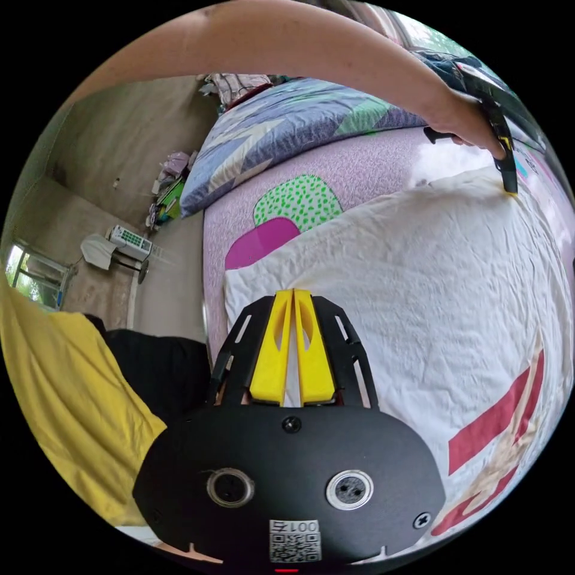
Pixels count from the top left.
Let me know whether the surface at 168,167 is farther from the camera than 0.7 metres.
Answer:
yes
